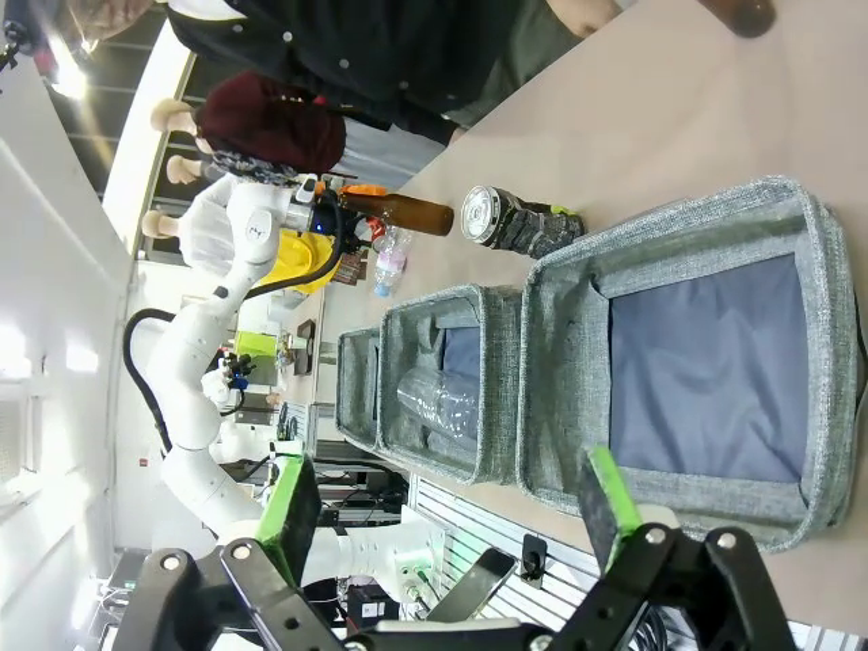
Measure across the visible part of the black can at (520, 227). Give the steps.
True size ≈ 5.2 cm
Opposite edges: (514, 252), (528, 202)
Apparent size = √((528 − 514)² + (252 − 202)²) = 52 px
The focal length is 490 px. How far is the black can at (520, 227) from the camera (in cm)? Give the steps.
Depth = focal length × true size / apparent size = 490 × 5.2 / 52 = 49.0 cm
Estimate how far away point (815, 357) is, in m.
0.253
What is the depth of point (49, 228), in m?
2.532
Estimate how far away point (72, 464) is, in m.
3.281
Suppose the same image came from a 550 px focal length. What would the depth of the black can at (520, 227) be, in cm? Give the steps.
Depth = focal length × true size / apparent size = 550 × 5.2 / 52 = 55.0 cm
